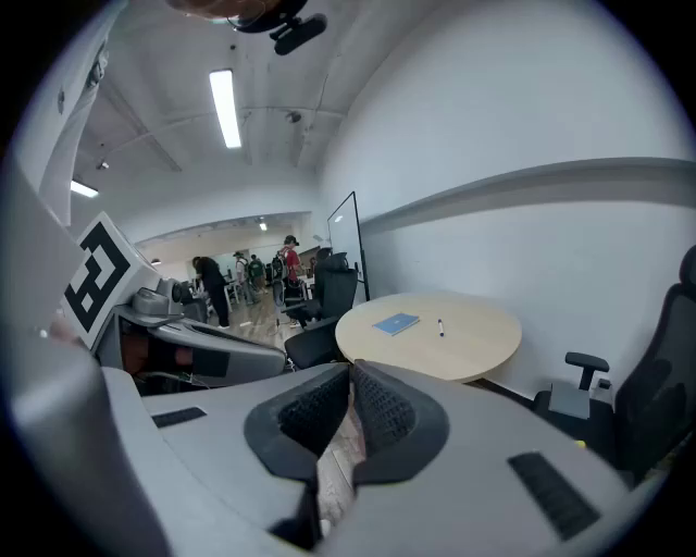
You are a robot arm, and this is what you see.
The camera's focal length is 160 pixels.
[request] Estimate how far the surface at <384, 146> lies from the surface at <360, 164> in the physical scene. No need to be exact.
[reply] approximately 0.5m
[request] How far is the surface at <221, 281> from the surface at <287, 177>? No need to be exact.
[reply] approximately 2.7m
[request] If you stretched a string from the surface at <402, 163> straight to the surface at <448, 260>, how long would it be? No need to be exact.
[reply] approximately 0.9m
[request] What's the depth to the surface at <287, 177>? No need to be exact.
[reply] approximately 3.2m
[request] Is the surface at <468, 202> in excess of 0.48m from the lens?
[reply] yes
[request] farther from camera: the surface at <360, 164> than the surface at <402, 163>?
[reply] yes
